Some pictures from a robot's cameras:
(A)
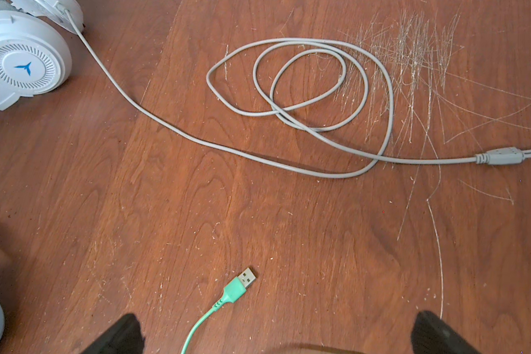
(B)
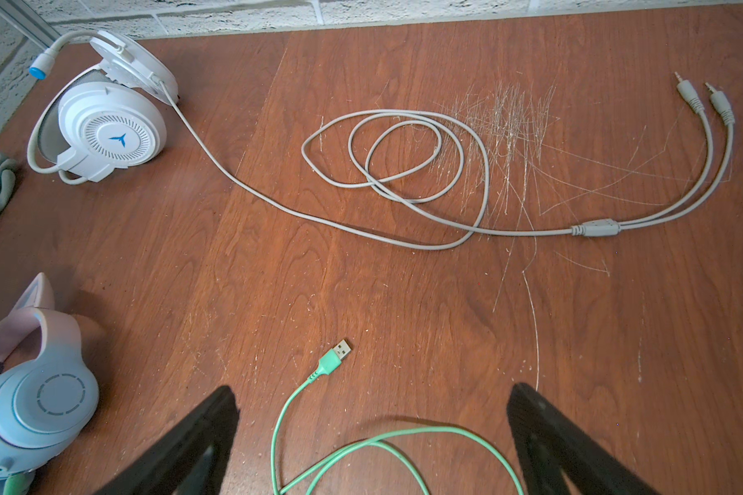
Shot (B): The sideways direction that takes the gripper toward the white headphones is left.
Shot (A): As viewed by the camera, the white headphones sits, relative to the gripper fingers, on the left.
